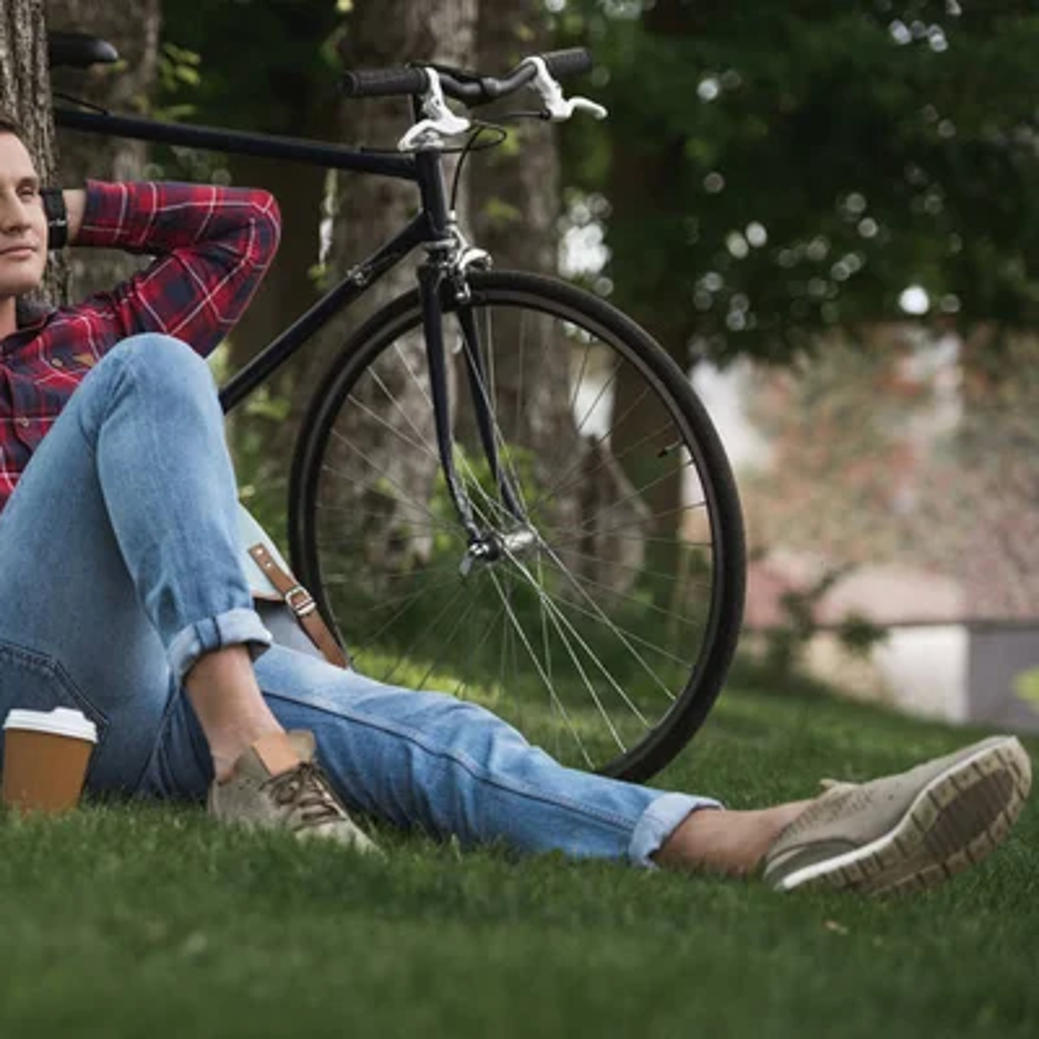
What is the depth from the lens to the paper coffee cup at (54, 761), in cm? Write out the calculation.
Opposite edges: (55, 708), (55, 814)
Physical size across the view ≈ 13.3 cm
Apparent size = 814 − 708 = 106 px
Focal length ≈ 3920 px
Distance = focal length × physical size ÷ apparent size = 3920 × 13.3 ÷ 106 = 491.8 cm
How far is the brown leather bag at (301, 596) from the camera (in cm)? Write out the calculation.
Opposite edges: (254, 539), (347, 668)
Physical size across the view ≈ 24.1 cm
Apparent size = √((347 − 254)² + (668 − 539)²) = 159 px
Distance = focal length × physical size ÷ apparent size = 3920 × 24.1 ÷ 159 = 594.2 cm
